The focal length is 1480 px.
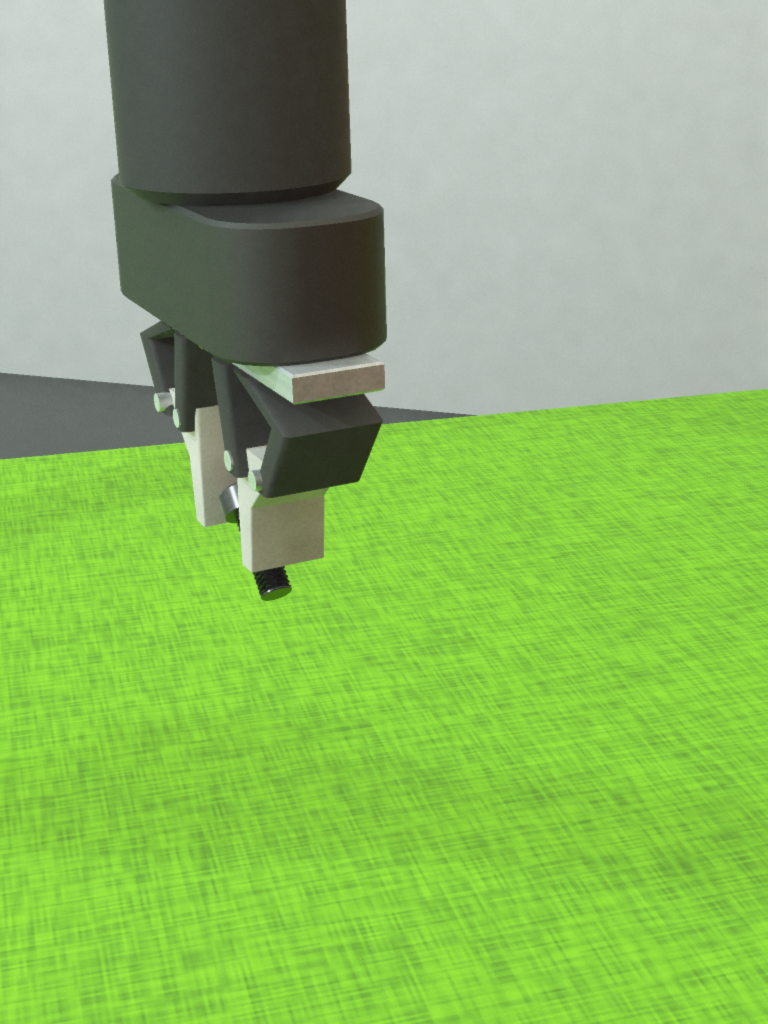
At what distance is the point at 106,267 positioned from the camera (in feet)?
13.096

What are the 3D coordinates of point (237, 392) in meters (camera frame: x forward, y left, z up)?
(0.320, 0.032, 0.026)

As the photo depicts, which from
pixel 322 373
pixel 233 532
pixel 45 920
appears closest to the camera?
pixel 322 373

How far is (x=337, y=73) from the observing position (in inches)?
12.05

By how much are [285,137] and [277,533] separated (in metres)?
0.087

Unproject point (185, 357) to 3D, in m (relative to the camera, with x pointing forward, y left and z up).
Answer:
(0.342, 0.046, 0.036)

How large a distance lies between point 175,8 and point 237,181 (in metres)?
0.035

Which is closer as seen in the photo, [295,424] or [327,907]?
[295,424]

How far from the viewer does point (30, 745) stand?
1.900ft

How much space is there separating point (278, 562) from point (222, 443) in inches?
1.47

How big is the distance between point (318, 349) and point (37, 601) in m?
0.440

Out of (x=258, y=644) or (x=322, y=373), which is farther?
(x=258, y=644)

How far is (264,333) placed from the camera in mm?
290

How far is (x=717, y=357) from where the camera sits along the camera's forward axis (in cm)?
361.5

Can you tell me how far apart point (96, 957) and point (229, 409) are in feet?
0.727

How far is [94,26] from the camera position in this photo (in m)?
3.756

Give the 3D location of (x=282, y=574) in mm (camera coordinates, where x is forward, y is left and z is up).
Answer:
(348, 24, -15)

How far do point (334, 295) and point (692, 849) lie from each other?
29.8cm

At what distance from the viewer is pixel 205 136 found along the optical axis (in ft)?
0.970

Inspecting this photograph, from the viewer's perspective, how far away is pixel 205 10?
28.7 centimetres

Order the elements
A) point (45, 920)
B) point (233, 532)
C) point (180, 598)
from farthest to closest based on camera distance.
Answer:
point (233, 532), point (180, 598), point (45, 920)

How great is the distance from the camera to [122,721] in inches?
23.47

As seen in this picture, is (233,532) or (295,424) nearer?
(295,424)
